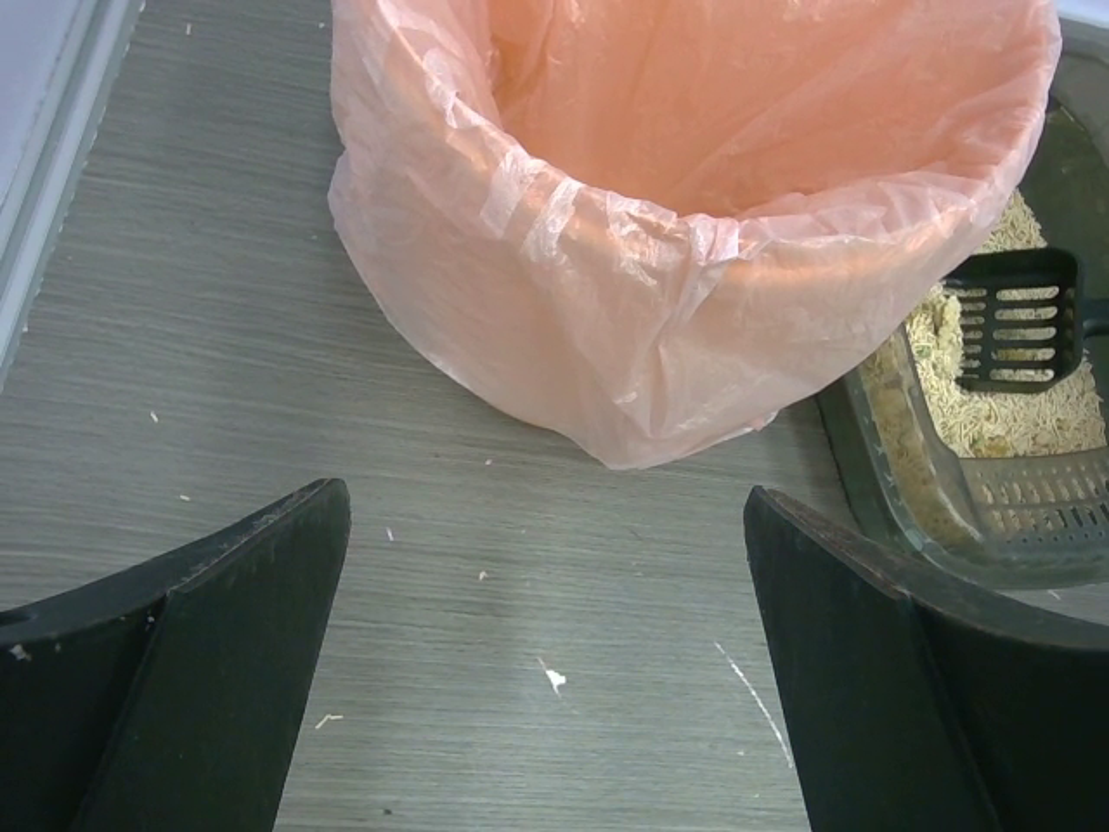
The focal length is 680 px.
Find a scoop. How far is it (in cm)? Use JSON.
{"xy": [1026, 321], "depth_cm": 43.7}
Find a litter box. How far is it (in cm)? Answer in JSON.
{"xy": [1011, 524], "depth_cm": 35.7}
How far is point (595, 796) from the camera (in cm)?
35.3
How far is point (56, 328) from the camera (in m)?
0.38
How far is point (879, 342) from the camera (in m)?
0.22
